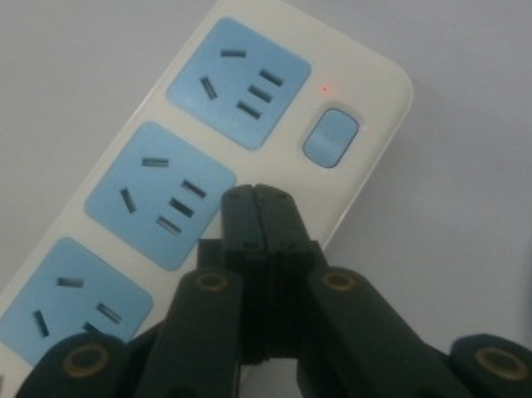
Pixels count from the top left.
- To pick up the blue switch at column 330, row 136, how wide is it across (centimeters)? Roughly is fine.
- 1 cm
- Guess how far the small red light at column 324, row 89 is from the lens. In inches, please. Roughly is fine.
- 5 in
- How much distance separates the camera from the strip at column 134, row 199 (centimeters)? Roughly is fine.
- 11 cm
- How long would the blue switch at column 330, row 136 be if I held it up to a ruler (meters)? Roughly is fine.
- 0.02 m
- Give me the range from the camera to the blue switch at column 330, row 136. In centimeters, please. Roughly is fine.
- 12 cm
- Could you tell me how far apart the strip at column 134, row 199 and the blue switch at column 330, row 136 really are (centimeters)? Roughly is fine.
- 6 cm
